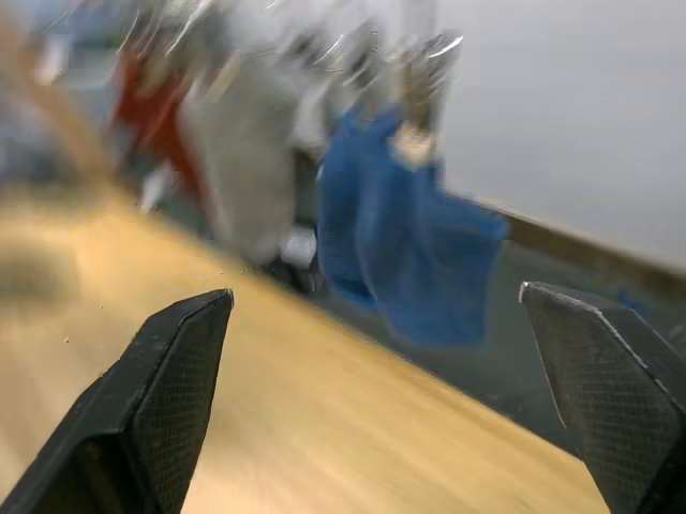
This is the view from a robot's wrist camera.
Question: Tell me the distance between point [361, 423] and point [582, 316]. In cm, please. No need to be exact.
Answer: 26 cm

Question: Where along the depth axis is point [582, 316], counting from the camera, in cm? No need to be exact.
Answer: 8 cm

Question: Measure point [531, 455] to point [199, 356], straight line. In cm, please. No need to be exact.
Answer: 27 cm

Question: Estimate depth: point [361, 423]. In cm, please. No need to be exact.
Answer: 31 cm

